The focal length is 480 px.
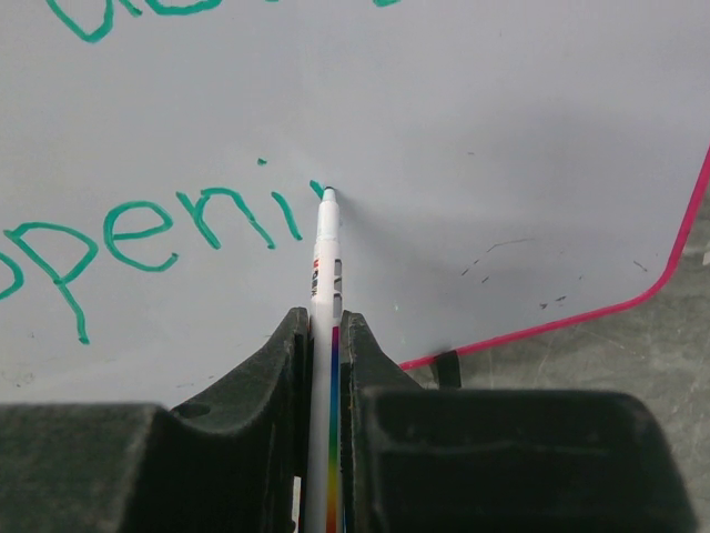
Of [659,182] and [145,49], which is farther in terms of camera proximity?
[659,182]

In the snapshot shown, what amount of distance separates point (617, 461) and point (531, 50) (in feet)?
0.538

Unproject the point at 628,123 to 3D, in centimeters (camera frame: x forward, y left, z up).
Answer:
(19.1, -10.8, 5.7)

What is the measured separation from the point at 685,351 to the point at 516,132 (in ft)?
0.710

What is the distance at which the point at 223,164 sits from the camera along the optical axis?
0.175 m

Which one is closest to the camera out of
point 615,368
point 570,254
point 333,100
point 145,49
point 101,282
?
point 145,49

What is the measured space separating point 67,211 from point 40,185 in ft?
0.041

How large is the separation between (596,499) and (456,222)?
18.4 centimetres

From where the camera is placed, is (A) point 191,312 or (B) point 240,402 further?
(A) point 191,312

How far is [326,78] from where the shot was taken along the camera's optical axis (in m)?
0.160

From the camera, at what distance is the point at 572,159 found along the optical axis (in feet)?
0.649

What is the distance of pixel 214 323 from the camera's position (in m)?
0.226

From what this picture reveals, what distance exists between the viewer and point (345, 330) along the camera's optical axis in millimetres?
130

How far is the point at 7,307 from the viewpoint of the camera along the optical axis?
200 millimetres

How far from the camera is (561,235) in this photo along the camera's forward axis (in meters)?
0.225

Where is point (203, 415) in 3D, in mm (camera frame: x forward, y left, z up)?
(75, 24, -23)

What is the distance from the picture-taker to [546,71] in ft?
0.559
